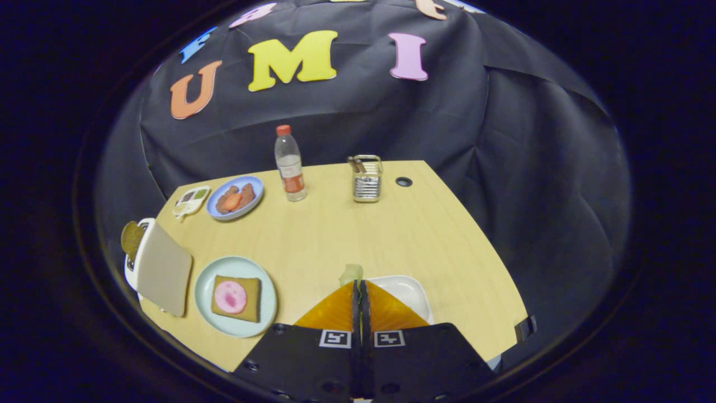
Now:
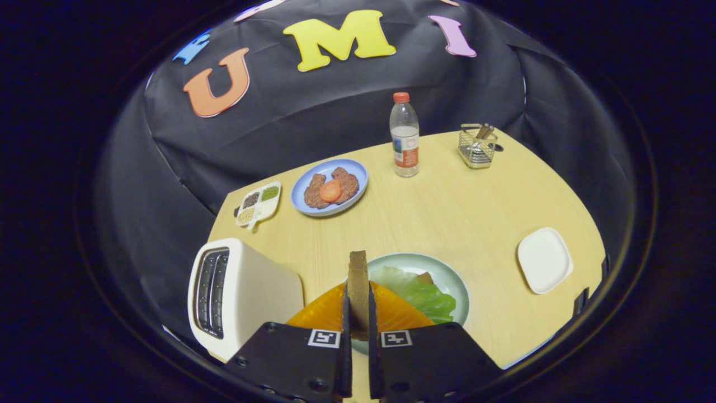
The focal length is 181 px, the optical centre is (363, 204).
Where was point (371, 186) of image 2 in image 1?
[261, 204]
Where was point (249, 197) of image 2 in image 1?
[187, 194]
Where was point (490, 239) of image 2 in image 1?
[326, 271]
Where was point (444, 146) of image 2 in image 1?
[343, 176]
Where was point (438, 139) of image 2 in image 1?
[348, 167]
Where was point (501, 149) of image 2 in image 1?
[409, 184]
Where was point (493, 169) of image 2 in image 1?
[378, 204]
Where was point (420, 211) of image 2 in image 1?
[281, 231]
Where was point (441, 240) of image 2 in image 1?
[280, 259]
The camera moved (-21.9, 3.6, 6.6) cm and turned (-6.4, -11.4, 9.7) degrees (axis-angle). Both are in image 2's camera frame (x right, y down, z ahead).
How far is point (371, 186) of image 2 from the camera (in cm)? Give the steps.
In image 1: (261, 204)
Lens distortion: too large to triangulate
Depth ≈ 44.8 cm
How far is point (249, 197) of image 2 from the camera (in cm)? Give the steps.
In image 1: (187, 194)
Lens distortion: too large to triangulate
Depth ≈ 51.3 cm
